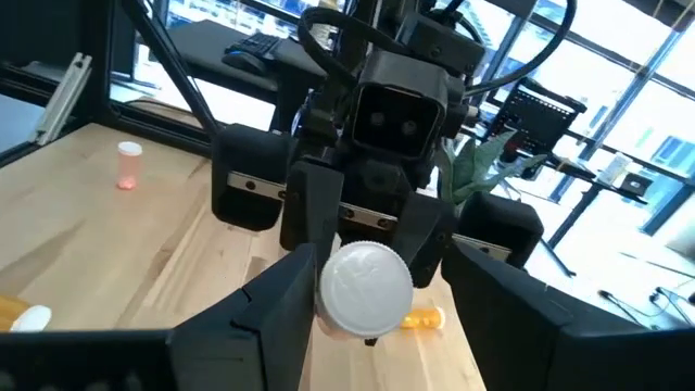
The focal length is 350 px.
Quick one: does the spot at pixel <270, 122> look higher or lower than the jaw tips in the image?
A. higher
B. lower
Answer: A
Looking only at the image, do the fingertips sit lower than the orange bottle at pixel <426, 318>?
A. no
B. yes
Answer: A
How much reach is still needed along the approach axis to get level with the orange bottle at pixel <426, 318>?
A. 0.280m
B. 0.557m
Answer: A
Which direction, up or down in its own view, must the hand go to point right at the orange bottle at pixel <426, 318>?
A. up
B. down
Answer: B
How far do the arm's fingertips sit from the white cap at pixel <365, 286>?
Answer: 0.016m
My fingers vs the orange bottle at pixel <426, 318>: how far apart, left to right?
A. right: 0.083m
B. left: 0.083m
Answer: A
